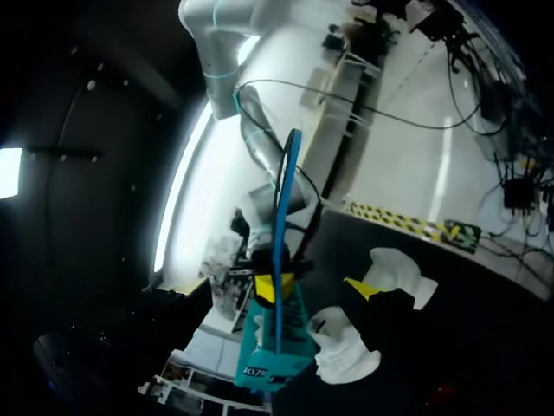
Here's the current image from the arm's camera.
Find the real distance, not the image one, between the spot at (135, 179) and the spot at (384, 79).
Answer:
Roughly 4.522 m in a straight line.
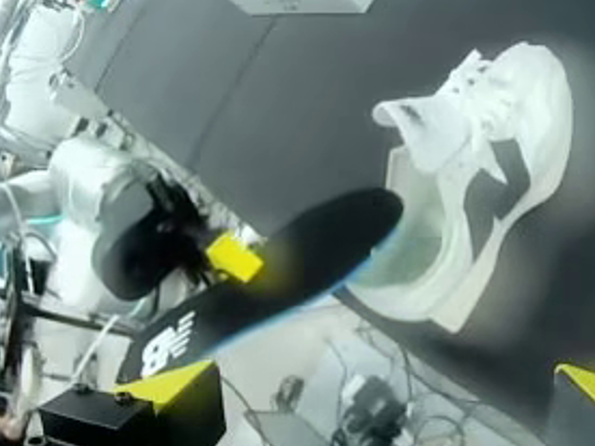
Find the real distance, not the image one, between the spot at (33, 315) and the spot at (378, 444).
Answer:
Roughly 1.758 m in a straight line.
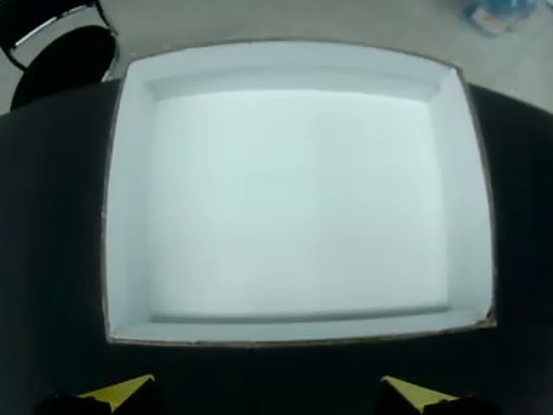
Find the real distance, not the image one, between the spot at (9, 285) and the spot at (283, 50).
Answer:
Roughly 0.490 m in a straight line.
